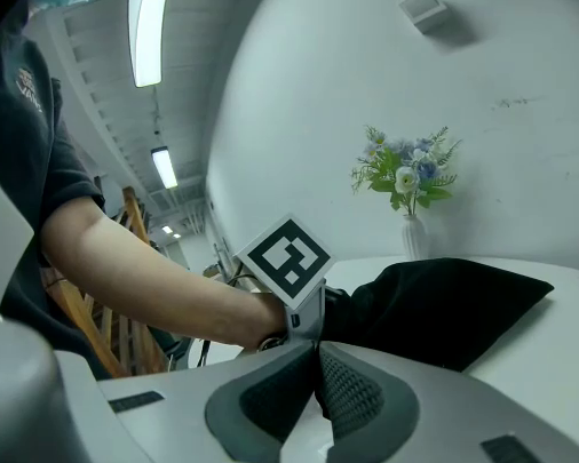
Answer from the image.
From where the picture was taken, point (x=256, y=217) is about 142.1 centimeters away.
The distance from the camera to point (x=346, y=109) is 47.4 centimeters.
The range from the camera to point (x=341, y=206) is 61.5 centimeters.
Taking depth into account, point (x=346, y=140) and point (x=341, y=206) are 22.9 centimeters apart.
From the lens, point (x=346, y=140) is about 51.2 centimeters away.
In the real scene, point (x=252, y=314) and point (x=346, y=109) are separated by 60.2 centimeters, point to point.
